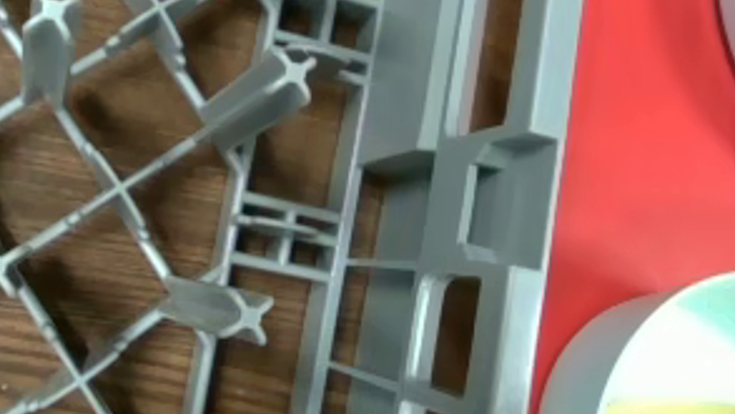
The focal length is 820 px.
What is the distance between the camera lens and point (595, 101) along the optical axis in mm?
313

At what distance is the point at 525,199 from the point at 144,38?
0.128 meters

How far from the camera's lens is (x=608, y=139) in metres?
0.314

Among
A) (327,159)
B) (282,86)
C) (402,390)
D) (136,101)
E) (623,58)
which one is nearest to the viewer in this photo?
(282,86)

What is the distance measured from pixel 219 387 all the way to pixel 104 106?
0.094 m

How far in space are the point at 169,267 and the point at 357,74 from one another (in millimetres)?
85

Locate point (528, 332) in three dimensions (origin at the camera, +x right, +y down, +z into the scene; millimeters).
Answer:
(33, 26, 183)

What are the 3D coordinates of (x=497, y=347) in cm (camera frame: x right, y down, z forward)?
(2.6, 2.9, 18.1)

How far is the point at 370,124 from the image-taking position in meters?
0.257

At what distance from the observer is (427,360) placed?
0.210 m

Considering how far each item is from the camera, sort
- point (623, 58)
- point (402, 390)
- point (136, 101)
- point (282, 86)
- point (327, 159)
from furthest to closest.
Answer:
point (623, 58) → point (327, 159) → point (136, 101) → point (402, 390) → point (282, 86)

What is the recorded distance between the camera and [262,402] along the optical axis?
253 mm

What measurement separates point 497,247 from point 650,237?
14.2 cm

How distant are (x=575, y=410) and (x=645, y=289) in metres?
0.071

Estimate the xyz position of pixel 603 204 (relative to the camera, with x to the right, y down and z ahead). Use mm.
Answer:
(82, -1, 312)

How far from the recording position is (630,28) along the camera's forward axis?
32.1 centimetres

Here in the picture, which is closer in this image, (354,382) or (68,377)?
(68,377)

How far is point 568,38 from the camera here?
19.1 cm

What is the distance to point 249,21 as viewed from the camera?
0.258m

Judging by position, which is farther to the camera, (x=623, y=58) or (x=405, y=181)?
(x=623, y=58)

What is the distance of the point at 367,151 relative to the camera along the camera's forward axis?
0.835 ft

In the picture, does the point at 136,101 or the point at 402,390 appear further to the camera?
the point at 136,101

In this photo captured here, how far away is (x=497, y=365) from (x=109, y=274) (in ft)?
0.395
